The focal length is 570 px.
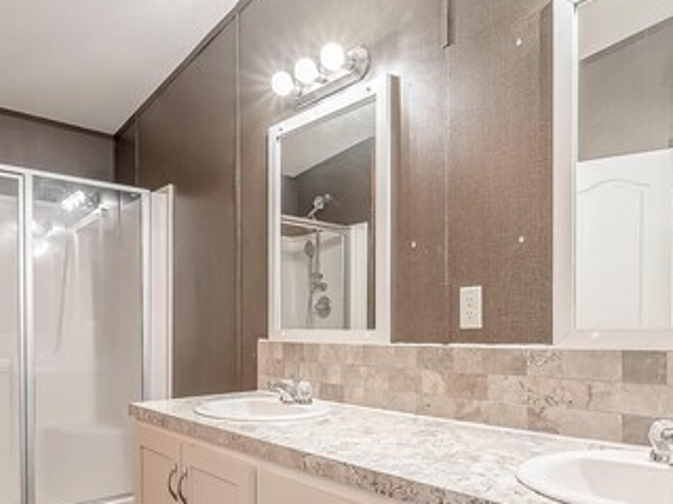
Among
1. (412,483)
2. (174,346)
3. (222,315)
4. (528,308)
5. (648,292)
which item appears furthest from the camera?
(174,346)

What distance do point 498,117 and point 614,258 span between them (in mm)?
495

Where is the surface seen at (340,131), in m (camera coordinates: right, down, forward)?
(0.02, -0.40, 2.03)

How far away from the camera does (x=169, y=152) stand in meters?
3.26

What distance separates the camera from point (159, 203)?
130 inches

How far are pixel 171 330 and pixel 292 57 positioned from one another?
1.62 meters

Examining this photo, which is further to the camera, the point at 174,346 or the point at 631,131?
the point at 174,346

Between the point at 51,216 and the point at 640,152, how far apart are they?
2.80m

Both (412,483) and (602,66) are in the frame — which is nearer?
(412,483)

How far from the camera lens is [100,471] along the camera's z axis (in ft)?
9.66

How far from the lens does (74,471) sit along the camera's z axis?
2.88 m

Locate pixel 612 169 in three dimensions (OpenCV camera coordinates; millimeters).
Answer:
(618, -178, 1271)

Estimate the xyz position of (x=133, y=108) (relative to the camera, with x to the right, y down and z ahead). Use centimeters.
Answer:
(-122, -85, 367)

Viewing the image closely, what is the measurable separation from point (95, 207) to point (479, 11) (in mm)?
2380

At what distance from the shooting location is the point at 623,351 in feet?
3.84

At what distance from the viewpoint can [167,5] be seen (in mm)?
2650

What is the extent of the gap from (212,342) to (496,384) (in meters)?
1.67

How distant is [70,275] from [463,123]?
237 centimetres

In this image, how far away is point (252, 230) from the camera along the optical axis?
2.47 meters

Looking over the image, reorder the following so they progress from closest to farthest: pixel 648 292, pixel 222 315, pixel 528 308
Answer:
pixel 648 292 → pixel 528 308 → pixel 222 315

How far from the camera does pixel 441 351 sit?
1.55 m

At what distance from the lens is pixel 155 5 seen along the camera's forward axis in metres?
2.65
